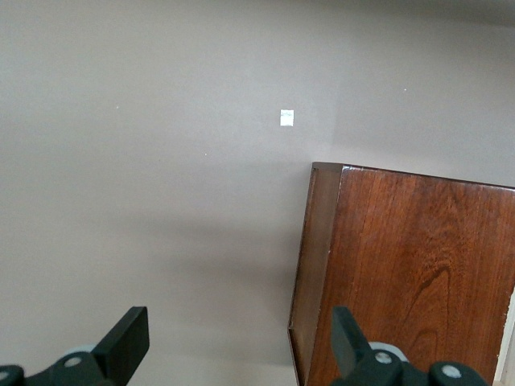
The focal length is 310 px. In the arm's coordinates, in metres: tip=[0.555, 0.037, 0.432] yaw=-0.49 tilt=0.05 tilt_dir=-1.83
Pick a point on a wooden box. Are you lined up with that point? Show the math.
Wooden box: at (412, 251)
Going straight down, the gripper lands at: (252, 197)
Gap right in the picture ≈ 0.209 m
Gap up in the picture ≈ -0.045 m
Picture right, in the arm's axes = (cos(yaw), sin(yaw)) = (cos(-0.49), sin(-0.49)) = (0.882, -0.471)
Picture up, in the arm's axes = (-sin(yaw), cos(yaw)) = (0.471, 0.882)
Move = gap right * picture right + gap up * picture up = 0.209 * (0.882, -0.471) + (-0.045) * (0.471, 0.882) = (0.163, -0.138) m
Target = tip + move = (0.555, 0.037) + (0.163, -0.138) = (0.718, -0.101) m
Length of the move = sqrt(0.163^2 + (-0.138)^2) = 0.214 m
Lined up (within 0.02 m)? 0.214 >= 0.02, so no
